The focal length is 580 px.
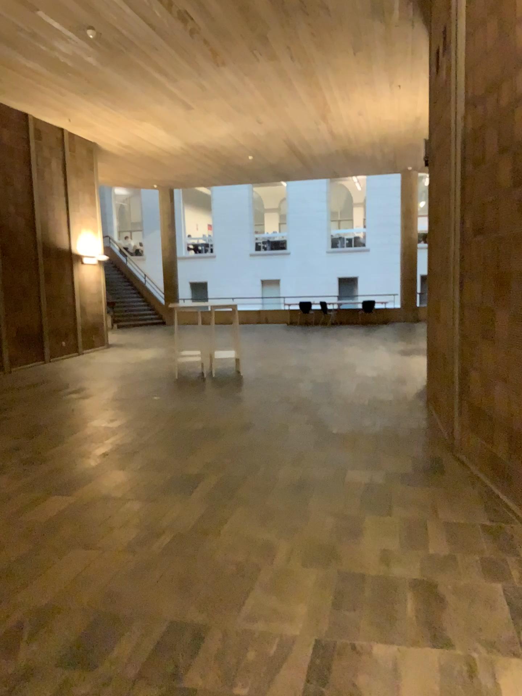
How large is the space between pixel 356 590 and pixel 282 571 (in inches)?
16.3

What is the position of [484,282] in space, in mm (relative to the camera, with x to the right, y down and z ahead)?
(1607, -458, 4215)

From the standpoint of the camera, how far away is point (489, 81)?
3.88 m

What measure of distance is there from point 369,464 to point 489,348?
1.38 meters

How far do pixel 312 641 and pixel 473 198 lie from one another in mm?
3203

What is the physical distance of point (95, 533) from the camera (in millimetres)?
3652

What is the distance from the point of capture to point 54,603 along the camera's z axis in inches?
113

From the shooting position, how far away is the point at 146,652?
246 centimetres

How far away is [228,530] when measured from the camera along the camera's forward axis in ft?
11.9

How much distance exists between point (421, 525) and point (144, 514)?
181 centimetres

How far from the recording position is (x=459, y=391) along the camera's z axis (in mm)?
4785

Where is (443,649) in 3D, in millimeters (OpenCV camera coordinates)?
(756, 1269, 2430)

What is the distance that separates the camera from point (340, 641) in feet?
8.23

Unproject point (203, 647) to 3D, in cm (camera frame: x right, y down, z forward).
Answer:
(-25, 129, 249)

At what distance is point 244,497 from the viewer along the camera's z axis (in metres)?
4.15

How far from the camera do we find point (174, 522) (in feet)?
12.4

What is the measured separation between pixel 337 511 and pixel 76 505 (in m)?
1.81
